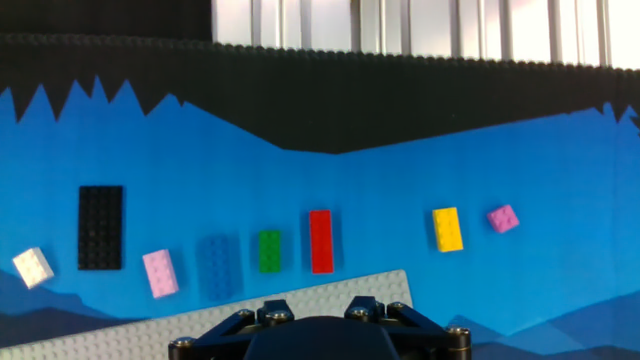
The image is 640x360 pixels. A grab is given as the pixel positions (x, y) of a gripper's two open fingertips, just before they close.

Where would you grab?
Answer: [[137, 280], [188, 264]]

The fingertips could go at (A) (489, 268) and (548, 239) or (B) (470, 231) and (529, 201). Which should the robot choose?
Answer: B

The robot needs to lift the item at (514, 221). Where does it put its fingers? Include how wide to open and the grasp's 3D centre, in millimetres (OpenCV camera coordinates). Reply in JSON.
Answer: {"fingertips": [[477, 228], [523, 208]], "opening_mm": 39, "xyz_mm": [137, 25, 352]}

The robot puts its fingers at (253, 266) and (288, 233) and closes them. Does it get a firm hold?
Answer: No

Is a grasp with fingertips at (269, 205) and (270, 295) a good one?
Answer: Yes

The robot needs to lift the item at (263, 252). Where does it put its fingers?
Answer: [[247, 251], [294, 248]]

